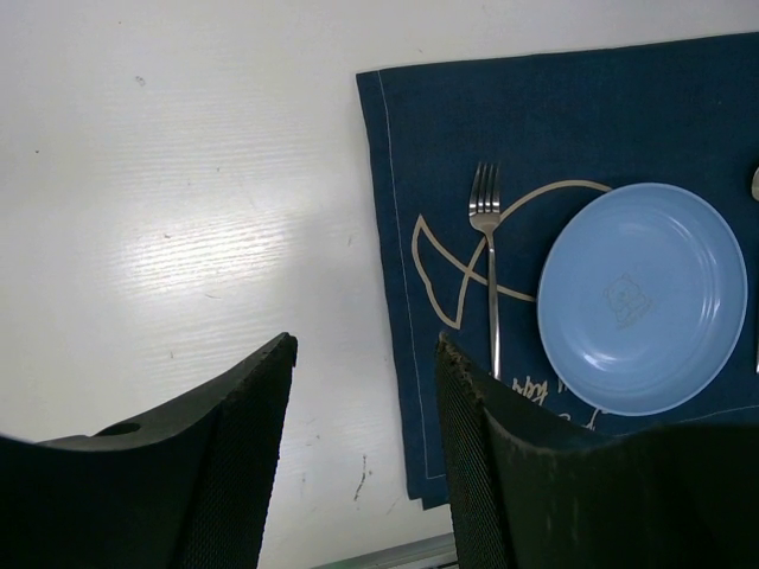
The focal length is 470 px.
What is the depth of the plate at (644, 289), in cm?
40.7
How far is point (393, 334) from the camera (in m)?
0.39
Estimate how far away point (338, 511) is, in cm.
39.5
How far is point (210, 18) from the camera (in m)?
0.34
